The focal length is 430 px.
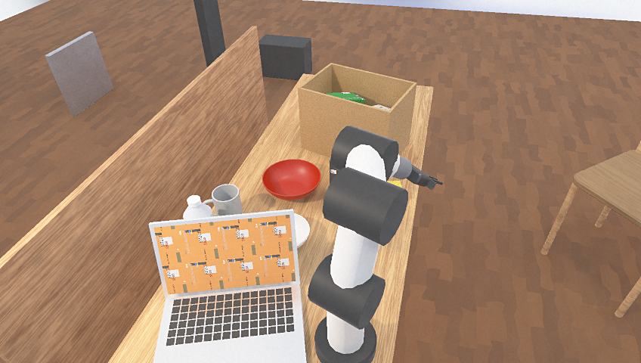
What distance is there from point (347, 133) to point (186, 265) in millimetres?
455

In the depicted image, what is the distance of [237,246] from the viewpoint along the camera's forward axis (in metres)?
0.937

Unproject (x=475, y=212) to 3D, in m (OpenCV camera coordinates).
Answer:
(0.815, 0.165, 2.257)

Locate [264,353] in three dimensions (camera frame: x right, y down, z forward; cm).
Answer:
(-11.3, 34.4, 85.8)

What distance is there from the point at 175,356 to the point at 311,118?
0.764 m

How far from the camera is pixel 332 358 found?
82.3cm

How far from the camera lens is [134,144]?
1.142 meters

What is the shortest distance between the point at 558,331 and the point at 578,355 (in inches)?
4.26

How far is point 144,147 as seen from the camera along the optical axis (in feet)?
3.895

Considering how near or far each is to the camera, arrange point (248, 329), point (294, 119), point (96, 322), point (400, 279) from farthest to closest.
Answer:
point (294, 119)
point (96, 322)
point (400, 279)
point (248, 329)

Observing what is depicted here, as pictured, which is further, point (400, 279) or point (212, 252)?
point (400, 279)

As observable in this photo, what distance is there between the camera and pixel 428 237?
212.9cm

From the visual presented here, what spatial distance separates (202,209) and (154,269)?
17.22 inches

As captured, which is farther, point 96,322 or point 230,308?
point 96,322

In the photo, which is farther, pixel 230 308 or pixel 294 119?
pixel 294 119

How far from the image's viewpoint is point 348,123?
49.51 inches

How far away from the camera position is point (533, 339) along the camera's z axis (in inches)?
66.86

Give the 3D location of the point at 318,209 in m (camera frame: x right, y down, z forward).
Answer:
(-0.005, 0.077, 1.195)

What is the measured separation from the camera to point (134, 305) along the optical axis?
1.255 m

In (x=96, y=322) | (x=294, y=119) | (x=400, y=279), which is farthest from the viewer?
(x=294, y=119)

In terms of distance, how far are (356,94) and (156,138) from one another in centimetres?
62.9

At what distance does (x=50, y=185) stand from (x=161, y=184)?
1.647m

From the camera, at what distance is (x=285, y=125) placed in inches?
60.45
